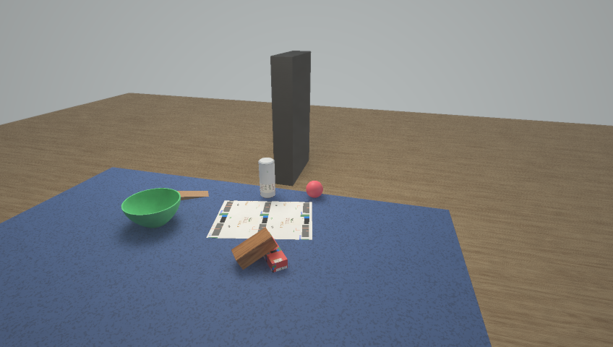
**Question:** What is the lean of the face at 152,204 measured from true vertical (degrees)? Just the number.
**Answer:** 37

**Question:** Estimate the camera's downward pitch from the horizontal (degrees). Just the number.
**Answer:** 25

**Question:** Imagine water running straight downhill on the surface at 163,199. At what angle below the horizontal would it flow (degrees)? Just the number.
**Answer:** 60

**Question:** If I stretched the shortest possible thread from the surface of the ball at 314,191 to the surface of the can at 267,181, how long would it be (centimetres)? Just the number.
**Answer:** 10.8

